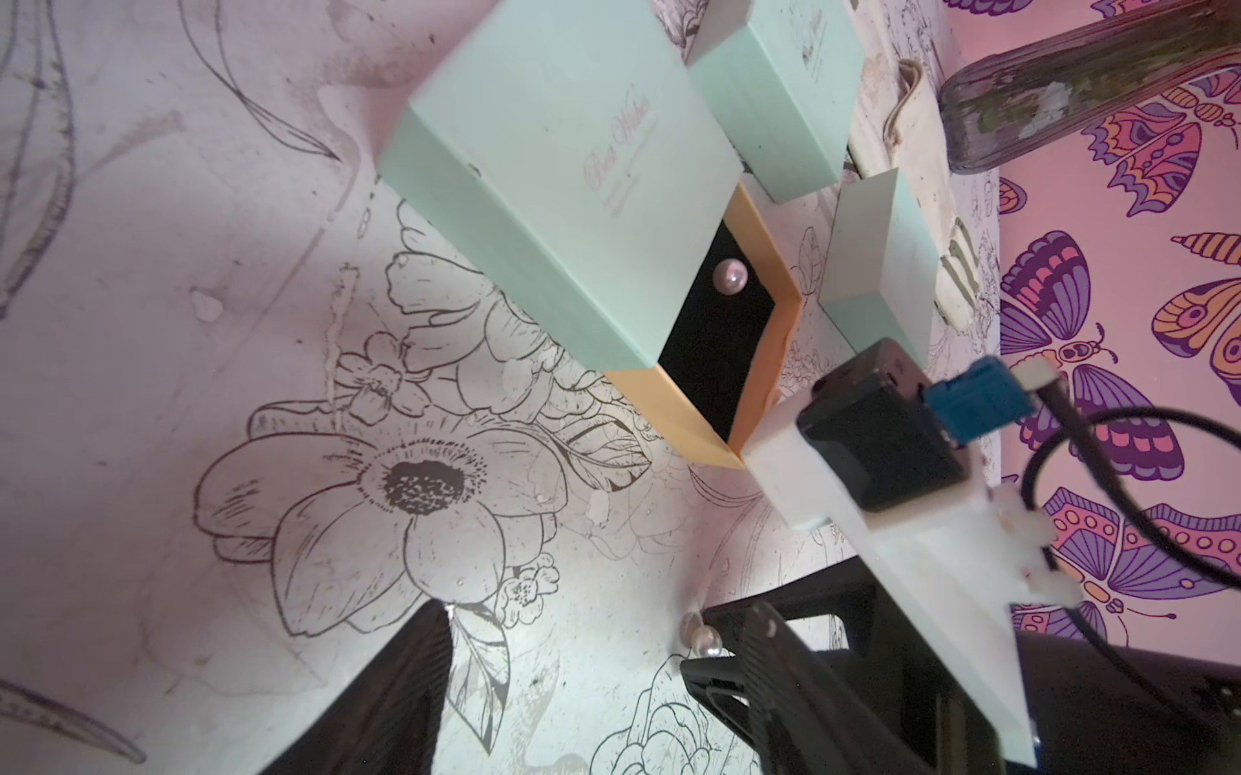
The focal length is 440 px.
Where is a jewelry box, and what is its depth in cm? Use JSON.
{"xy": [558, 168], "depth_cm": 11.9}
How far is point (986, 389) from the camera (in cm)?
10.2
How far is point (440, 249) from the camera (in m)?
0.13
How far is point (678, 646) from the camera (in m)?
0.19
